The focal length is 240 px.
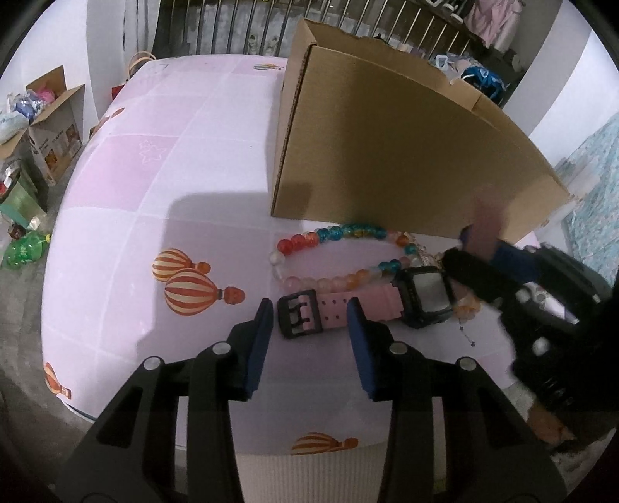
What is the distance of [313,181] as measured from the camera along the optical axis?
0.130 meters

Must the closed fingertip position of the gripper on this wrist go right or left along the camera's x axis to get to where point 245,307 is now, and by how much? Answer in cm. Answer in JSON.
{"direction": "left", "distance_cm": 3.4}

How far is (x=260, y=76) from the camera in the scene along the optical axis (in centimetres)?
29.1

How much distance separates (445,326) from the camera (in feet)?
0.465

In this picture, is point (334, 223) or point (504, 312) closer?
point (504, 312)

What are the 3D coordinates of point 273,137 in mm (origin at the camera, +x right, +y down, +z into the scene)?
(-35, -103, 206)

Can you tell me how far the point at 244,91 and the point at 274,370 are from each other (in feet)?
1.003

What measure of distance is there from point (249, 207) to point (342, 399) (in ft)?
0.428

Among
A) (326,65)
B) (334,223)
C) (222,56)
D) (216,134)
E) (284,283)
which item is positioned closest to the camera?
(326,65)

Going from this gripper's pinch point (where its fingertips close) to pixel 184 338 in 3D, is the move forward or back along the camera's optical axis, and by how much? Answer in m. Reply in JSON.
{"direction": "back", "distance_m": 0.027}

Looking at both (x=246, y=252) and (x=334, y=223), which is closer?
(x=246, y=252)

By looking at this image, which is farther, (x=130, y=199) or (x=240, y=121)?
(x=240, y=121)

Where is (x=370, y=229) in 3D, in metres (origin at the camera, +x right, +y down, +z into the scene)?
(0.043, -0.012, 0.167)

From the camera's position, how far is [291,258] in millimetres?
143

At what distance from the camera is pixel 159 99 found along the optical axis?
21.2cm

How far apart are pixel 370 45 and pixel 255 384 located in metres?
0.337

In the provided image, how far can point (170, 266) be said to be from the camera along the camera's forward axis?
0.395 feet

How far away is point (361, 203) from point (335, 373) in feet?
0.338

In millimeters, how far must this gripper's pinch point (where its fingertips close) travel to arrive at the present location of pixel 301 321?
12

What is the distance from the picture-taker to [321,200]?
0.475 ft

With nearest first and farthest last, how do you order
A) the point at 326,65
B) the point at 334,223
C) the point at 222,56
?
1. the point at 326,65
2. the point at 334,223
3. the point at 222,56

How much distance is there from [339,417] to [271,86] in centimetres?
36.5

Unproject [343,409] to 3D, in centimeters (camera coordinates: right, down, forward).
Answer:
(1.7, 8.5, 10.2)

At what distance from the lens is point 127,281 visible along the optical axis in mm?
108

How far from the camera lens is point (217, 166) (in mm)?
169

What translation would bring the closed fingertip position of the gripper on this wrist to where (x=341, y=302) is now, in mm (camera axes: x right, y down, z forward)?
(18, -3, 2)

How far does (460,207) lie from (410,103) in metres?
0.100
